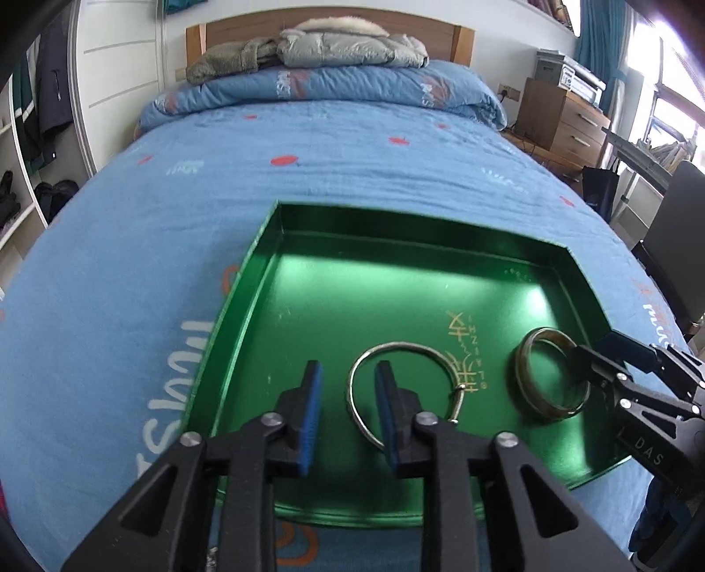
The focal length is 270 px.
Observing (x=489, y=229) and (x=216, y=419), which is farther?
(x=489, y=229)

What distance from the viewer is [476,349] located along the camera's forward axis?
6.68 inches

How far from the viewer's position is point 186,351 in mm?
154

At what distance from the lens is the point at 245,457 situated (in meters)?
0.06

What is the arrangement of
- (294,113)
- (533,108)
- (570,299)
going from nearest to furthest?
(570,299), (294,113), (533,108)

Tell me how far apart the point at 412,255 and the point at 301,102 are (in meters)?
0.86

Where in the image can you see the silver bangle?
(351,389)

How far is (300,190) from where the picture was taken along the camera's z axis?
295 mm

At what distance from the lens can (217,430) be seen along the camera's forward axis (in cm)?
12.3

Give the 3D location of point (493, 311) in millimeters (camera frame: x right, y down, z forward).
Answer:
(114, 12, 192)

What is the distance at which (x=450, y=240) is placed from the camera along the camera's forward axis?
0.23 metres

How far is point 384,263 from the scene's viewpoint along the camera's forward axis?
0.22 metres

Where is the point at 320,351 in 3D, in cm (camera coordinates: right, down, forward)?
(-1.7, 3.4, 16.4)

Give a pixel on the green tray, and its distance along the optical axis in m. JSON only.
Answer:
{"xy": [397, 282], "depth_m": 0.205}

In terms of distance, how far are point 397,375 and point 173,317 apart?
0.535ft

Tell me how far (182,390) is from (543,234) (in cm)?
42.2

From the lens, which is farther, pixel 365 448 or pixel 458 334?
pixel 458 334

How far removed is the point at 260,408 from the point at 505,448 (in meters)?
0.12

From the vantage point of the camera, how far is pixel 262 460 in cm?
6.1
